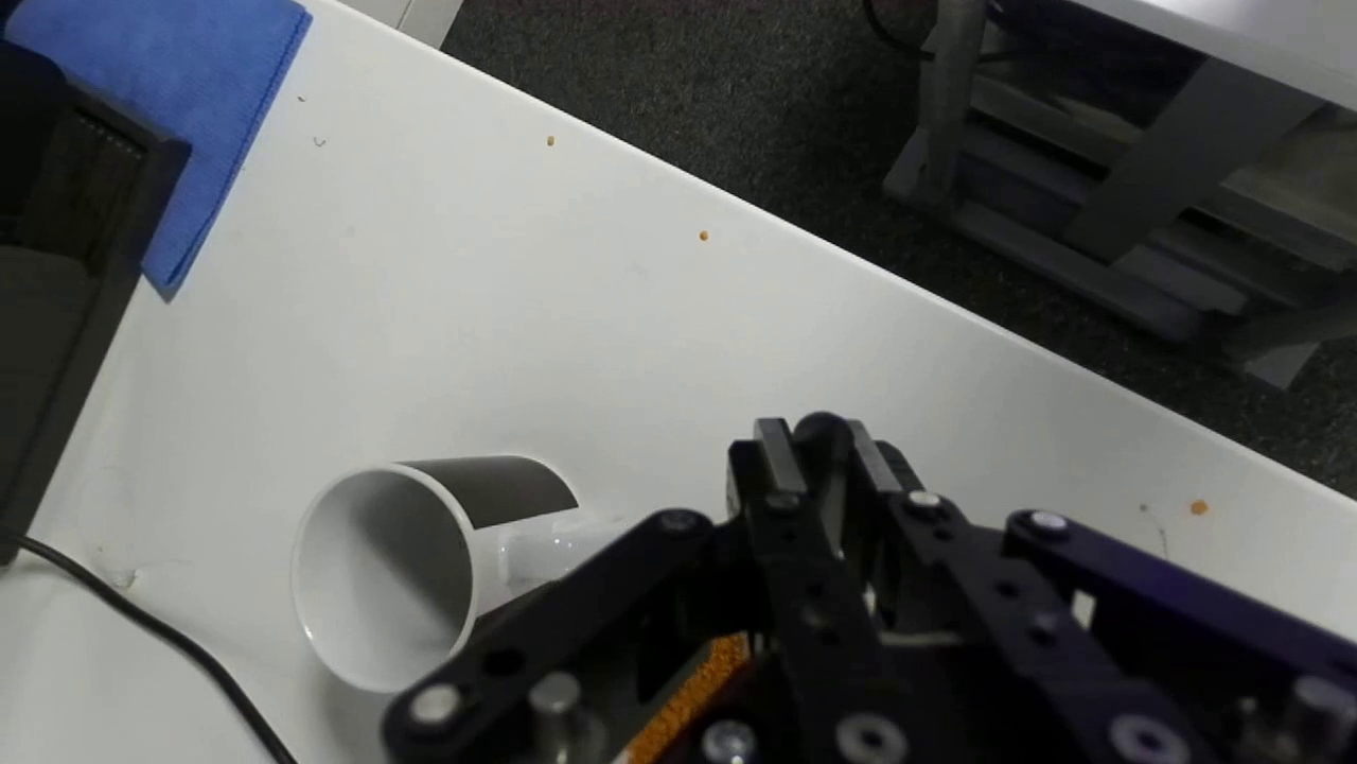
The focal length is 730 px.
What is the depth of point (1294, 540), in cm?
27.3
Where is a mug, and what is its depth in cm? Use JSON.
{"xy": [430, 537], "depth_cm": 35.5}
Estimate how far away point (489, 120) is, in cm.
39.1
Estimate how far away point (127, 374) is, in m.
0.462
